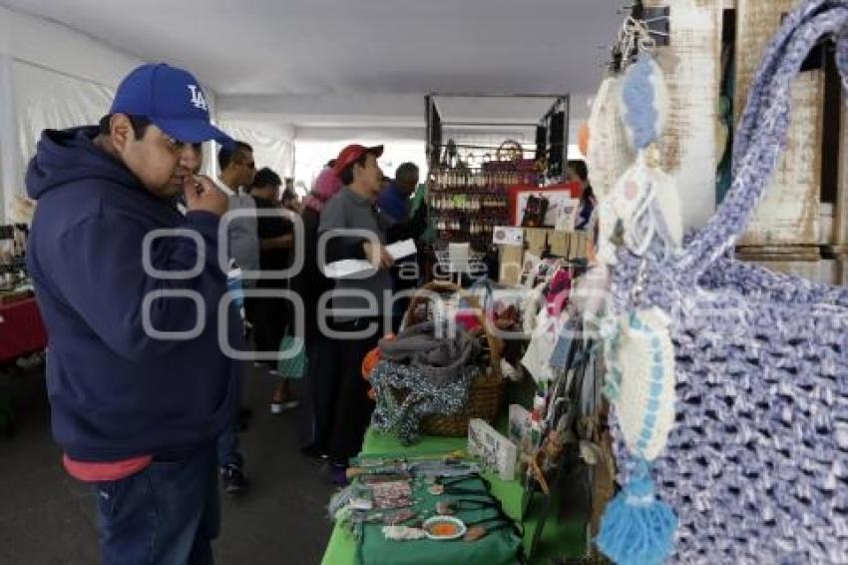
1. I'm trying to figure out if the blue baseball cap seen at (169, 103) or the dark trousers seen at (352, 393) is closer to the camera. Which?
The blue baseball cap.
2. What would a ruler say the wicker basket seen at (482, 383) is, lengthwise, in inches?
17.9 in.
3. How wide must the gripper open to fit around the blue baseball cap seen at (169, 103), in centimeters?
14.9 cm.
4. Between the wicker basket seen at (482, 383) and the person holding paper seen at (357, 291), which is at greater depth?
The person holding paper.
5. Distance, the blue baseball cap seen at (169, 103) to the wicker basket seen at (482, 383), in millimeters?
1185 mm.
